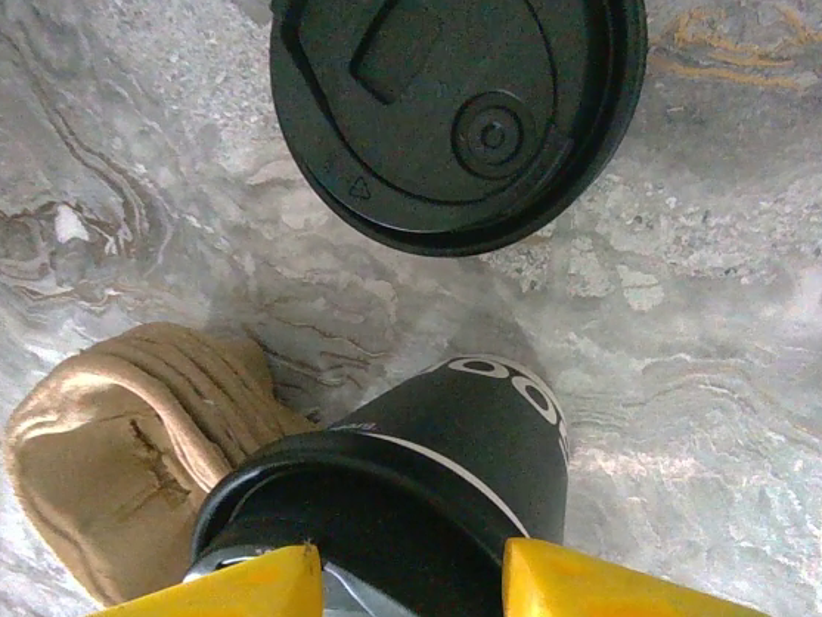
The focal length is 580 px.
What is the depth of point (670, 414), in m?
0.191
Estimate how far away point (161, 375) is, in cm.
18.0
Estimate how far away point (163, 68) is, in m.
0.228
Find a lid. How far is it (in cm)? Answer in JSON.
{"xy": [449, 121], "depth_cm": 12.7}
